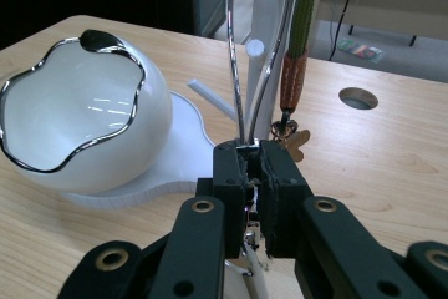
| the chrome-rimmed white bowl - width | 12 cm |
